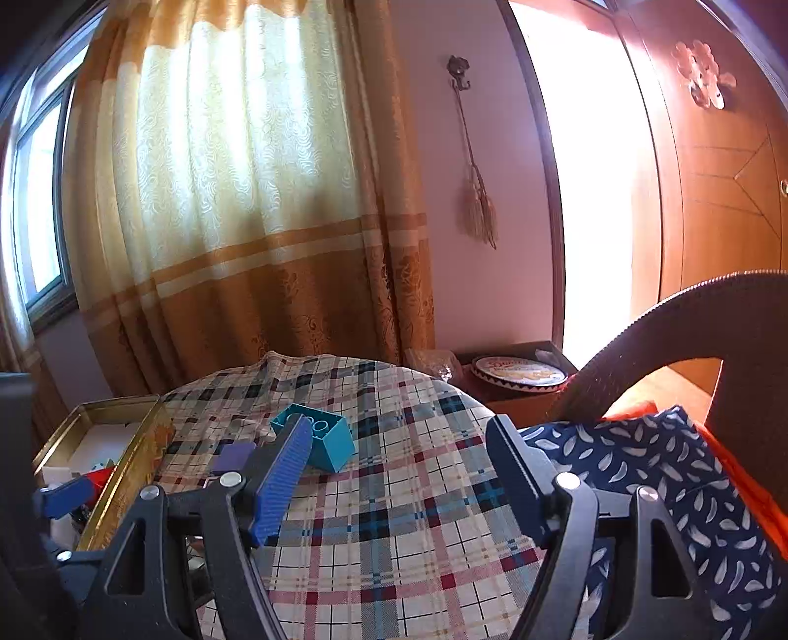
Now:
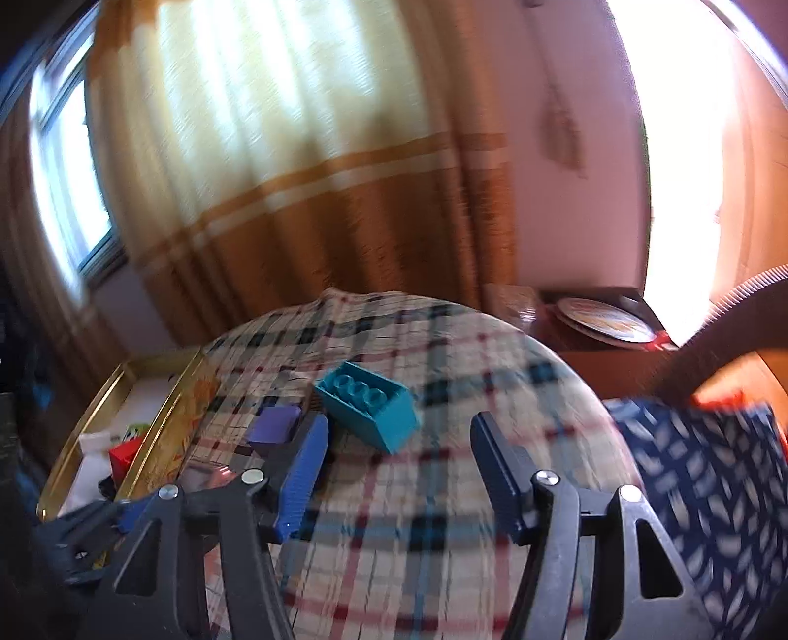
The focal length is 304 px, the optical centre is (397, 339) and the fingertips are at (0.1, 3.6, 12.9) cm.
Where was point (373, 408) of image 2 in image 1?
[322, 432]
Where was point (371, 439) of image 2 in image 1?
[319, 461]
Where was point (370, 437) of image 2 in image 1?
[318, 459]
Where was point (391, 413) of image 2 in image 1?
[336, 438]
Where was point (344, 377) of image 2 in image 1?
[293, 414]
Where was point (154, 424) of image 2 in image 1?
[123, 457]
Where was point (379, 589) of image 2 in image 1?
[341, 573]
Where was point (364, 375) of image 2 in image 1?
[310, 412]
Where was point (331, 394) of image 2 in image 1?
[285, 426]
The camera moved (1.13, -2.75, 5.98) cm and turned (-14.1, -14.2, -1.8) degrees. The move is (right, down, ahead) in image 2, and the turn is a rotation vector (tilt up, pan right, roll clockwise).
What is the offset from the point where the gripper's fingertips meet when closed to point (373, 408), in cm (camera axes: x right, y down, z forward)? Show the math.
Same point in image 1: (322, 432)
Lens distortion: too large to triangulate
Estimated depth ≈ 18.1 cm
Right of the camera = (x - centre x) * depth / focal length = (373 - 397) * 18.1 / 304 = -1.4 cm
Down from the camera = (y - centre y) * depth / focal length = (408 - 339) * 18.1 / 304 = 4.1 cm
From the fingertips = (right, down, depth) - fingertips = (-1.4, 4.1, 18.1) - (0.1, 3.6, 12.9) = (-1.5, 0.5, 5.2) cm
If I closed now, would that point be between the fingertips? no
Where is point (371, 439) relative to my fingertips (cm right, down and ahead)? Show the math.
Same point in image 1: (319, 461)
Lens distortion: too large to triangulate
Estimated depth ≈ 19.4 cm
Right of the camera ≈ -1.8 cm
Down from the camera ≈ 6.7 cm
From the fingertips = (right, down, depth) - fingertips = (-1.8, 6.7, 19.4) - (0.1, 3.6, 12.9) = (-1.9, 3.1, 6.5) cm
If I closed now, would that point be between the fingertips? no
